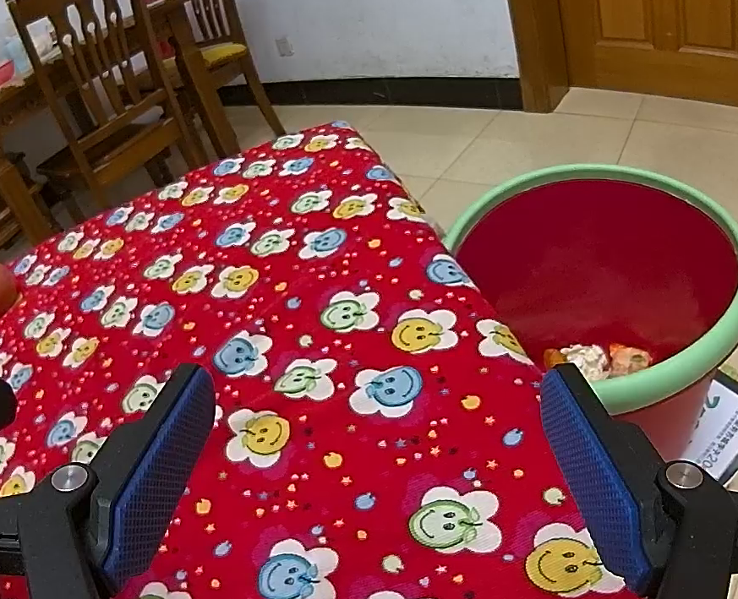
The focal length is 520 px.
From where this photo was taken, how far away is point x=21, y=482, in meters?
About 0.283 meters.
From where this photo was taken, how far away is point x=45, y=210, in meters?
About 1.287 meters.
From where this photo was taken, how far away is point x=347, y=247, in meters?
About 0.384 meters.
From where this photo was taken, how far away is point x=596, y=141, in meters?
About 1.443 meters.
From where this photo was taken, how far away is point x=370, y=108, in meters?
About 2.070 meters.
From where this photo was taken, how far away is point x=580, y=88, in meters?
About 1.720 meters.
